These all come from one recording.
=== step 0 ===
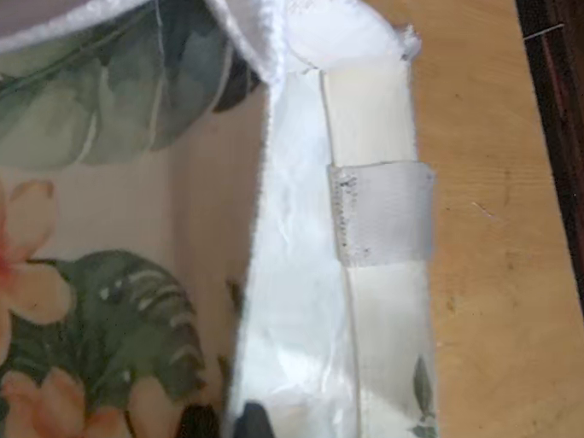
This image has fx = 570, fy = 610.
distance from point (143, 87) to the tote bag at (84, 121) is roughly 1.7 cm
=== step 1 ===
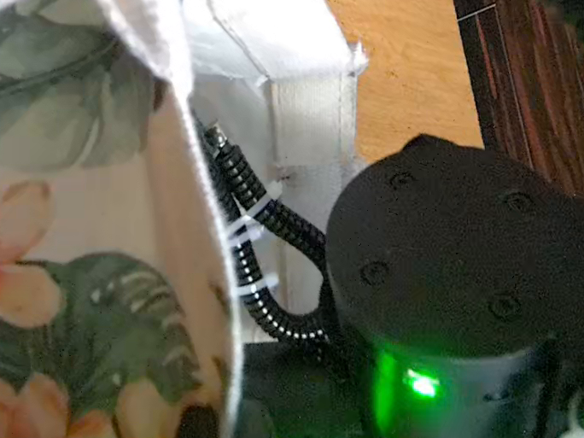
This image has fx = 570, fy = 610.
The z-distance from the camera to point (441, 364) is 13.3 cm.
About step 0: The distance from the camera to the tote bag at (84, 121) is 11.7 cm.
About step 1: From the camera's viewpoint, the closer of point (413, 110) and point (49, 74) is point (49, 74).
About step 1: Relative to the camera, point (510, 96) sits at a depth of 81.6 cm.
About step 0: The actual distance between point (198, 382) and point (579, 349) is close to 81.4 cm.
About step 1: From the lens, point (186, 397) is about 9.3 cm away.
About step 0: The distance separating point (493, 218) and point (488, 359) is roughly 15.1 cm.
